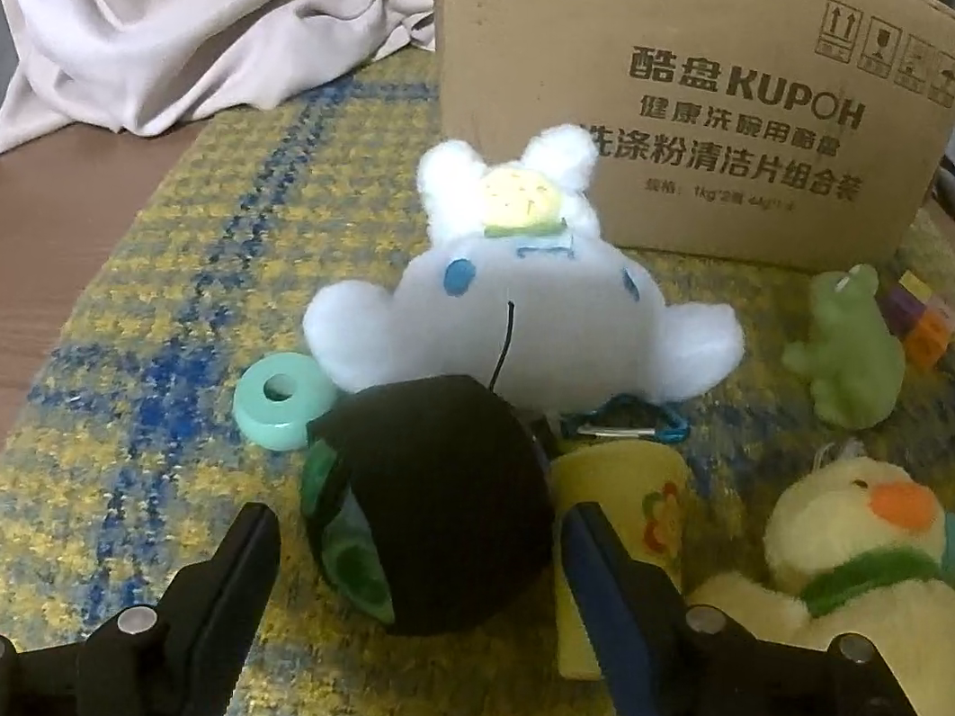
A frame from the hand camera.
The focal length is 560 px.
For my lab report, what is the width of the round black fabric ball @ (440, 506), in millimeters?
The round black fabric ball @ (440, 506): about 49 millimeters.
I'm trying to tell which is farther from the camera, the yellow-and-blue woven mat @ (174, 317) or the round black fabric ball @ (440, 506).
The yellow-and-blue woven mat, by depth.
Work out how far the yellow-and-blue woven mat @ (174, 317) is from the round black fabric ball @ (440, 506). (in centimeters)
Best guess: 16.8 centimeters.
